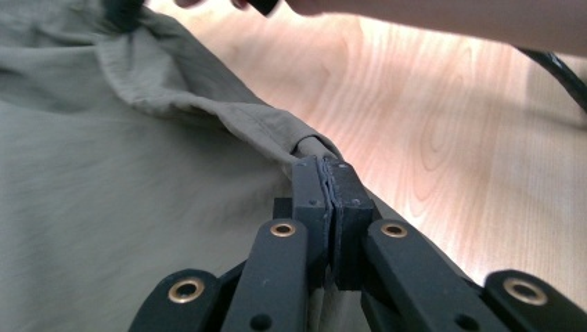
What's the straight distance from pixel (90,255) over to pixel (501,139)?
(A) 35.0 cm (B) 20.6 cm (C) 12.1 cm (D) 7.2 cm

(A)

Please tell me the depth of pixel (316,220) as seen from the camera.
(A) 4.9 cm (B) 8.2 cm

(B)

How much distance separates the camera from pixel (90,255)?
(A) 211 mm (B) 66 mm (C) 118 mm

(A)

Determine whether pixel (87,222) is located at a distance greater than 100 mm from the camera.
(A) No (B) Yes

(B)

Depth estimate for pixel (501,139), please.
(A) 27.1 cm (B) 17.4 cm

(A)

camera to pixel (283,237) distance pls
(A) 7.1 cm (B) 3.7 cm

(A)

